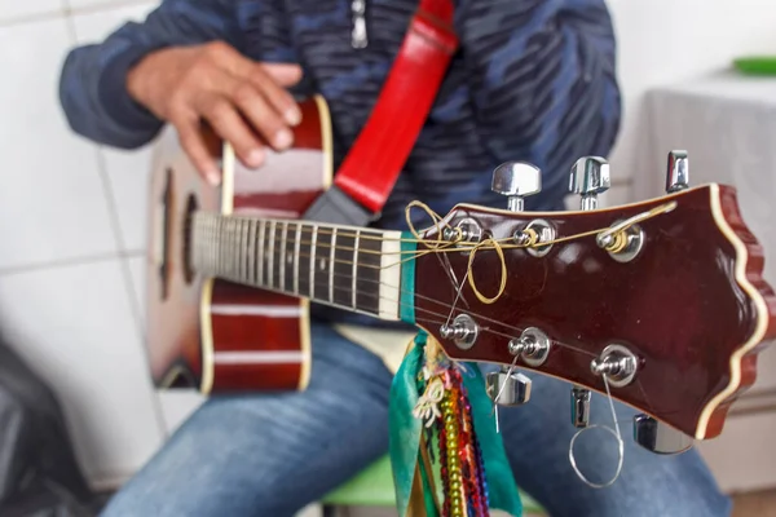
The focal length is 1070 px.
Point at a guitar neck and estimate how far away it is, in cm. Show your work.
Pixel: (303, 261)
Endpoints: (192, 238), (398, 279)
Apparent size = √((398 − 192)² + (279 − 238)²) = 210 px
Actual size ≈ 17.5 cm
Distance from the camera = focal length × actual size / apparent size = 1070 × 17.5 / 210 = 89.2 cm
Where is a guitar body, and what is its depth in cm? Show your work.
Pixel: (224, 309)
Endpoints: (206, 392), (304, 102)
Apparent size = √((304 − 206)² + (392 − 102)²) = 306 px
Actual size ≈ 31.1 cm
Distance from the camera = focal length × actual size / apparent size = 1070 × 31.1 / 306 = 108.7 cm
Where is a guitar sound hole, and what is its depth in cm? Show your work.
Pixel: (189, 238)
Endpoints: (188, 283), (190, 194)
Apparent size = √((190 − 188)² + (283 − 194)²) = 89 px
Actual size ≈ 10.2 cm
Distance from the camera = focal length × actual size / apparent size = 1070 × 10.2 / 89 = 122.6 cm
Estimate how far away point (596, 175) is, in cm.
67.9
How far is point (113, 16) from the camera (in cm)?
141.8
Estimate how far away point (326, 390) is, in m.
1.082
